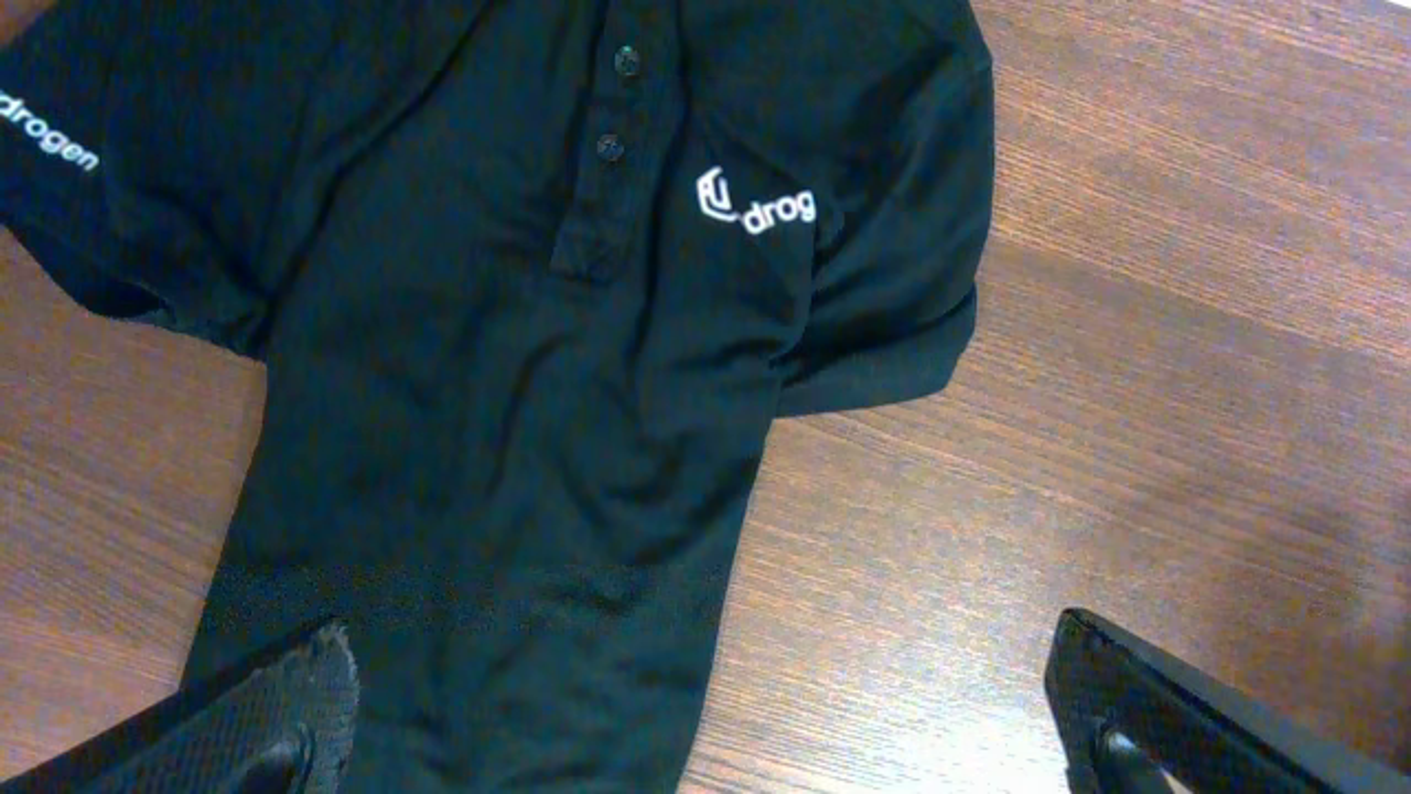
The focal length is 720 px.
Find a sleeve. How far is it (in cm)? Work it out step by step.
Position in the image: (885, 340)
Endpoints: (829, 198), (987, 237)
Size in pixels = √((987 - 829)² + (237 - 198)²) = 163 px
Real size ≈ 6.9 cm
Distance = focal length × real size / size in pixels = 720 × 6.9 / 163 = 30.5 cm
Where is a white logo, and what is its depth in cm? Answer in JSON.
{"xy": [790, 208], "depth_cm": 28.5}
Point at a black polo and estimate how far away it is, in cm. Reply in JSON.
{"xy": [576, 232], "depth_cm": 28.5}
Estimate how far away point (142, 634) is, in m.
0.30
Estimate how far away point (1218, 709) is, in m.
0.07
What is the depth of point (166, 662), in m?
0.30
